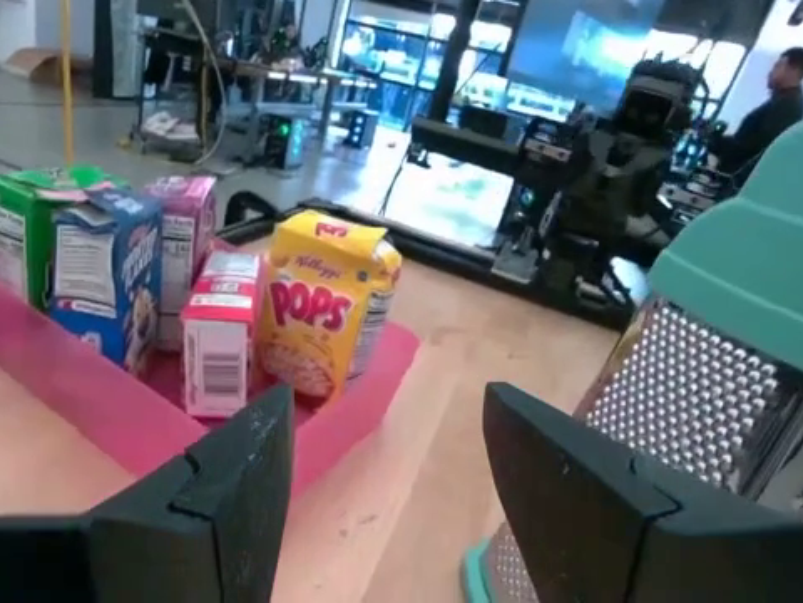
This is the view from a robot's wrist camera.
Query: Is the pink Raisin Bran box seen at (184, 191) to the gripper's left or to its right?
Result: Left.
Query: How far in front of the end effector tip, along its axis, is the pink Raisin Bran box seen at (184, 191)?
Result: 0.274 m.
